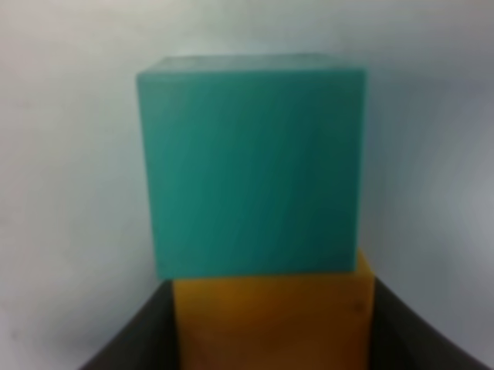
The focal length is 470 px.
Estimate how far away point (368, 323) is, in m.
0.105
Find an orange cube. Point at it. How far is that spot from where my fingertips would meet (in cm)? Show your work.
Where the fingertips would meet: pixel (258, 302), depth ~ 12.0 cm
Orange cube: pixel (272, 324), depth ~ 10.1 cm
Forward = object depth - fingertip depth = 10.1 - 12.0 = -1.9 cm
Right of the fingertips ~ 0.3 cm
Down from the fingertips ~ 0.0 cm
Total distance = sqrt(forward**2 + right**2 + down**2) = sqrt((-1.9)**2 + 0.3**2 + 0.0**2) = 1.9 cm
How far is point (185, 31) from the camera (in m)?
0.116
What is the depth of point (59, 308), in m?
0.138
